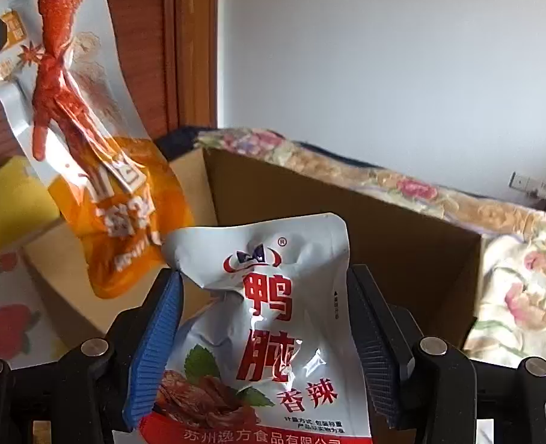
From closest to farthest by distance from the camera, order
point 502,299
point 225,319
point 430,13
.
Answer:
point 225,319
point 502,299
point 430,13

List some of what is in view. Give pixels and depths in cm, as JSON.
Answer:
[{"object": "orange snack packet", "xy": [80, 119], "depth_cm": 15.1}, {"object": "white-and-red snack packet", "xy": [266, 348], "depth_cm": 10.5}, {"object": "floral blanket", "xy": [537, 263], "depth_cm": 80.8}, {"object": "open cardboard box", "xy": [400, 261], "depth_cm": 33.5}]

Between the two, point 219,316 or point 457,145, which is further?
point 457,145

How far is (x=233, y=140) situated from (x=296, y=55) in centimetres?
93.6

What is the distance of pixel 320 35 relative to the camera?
1732 millimetres

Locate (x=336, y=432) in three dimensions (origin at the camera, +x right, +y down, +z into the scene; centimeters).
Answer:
(1.9, 6.2, 9.5)

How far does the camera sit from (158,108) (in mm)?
1072

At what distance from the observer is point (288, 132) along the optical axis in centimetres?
213.4

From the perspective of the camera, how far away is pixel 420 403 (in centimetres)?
6.7

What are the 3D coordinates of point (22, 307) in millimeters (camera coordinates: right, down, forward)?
(-265, 99, 325)

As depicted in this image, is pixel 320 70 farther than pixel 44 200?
Yes

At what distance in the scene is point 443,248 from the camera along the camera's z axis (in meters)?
0.307

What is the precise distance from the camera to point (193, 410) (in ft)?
0.307

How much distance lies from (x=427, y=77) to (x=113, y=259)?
1773 millimetres

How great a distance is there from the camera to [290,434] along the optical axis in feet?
0.301

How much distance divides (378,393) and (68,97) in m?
0.166

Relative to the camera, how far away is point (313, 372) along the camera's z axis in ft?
0.343

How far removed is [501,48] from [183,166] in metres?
1.653
